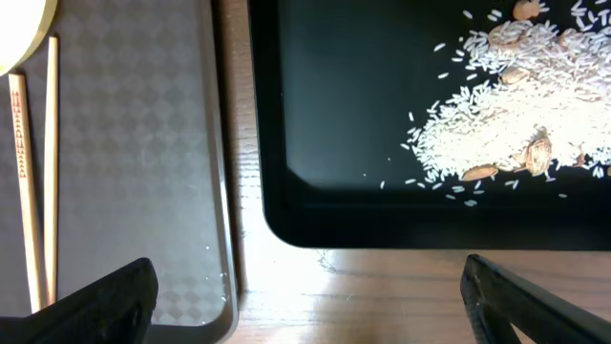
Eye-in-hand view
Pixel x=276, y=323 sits 271 mm from the camera.
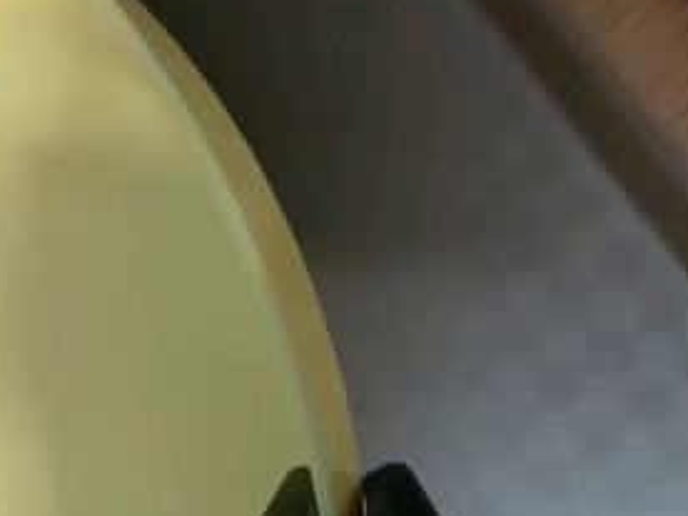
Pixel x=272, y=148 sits 237 mm from the camera.
